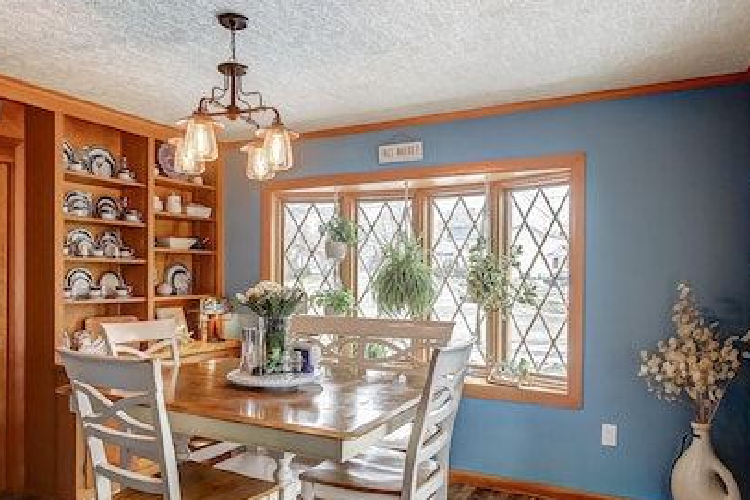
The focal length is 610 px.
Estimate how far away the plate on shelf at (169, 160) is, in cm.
422.3
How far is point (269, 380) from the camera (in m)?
2.393
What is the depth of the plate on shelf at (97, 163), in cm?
382.0
